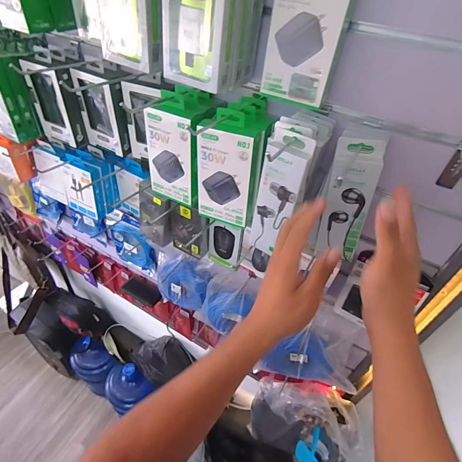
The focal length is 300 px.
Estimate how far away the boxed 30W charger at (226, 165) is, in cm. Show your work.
Endpoints: (235, 103), (235, 226)
Physical size: about 19.8 cm
Apparent size = 226 - 103 = 123 px
Distance from the camera = focal length * physical size / apparent size = 300 * 19.8 / 123 = 48.3 cm
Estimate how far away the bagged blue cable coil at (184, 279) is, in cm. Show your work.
Endpoints: (157, 269), (207, 287)
Physical size: about 15.2 cm
Apparent size = sqrt((207 - 157)^2 + (287 - 269)^2) = 53 px
Distance from the camera = focal length * physical size / apparent size = 300 * 15.2 / 53 = 86.0 cm
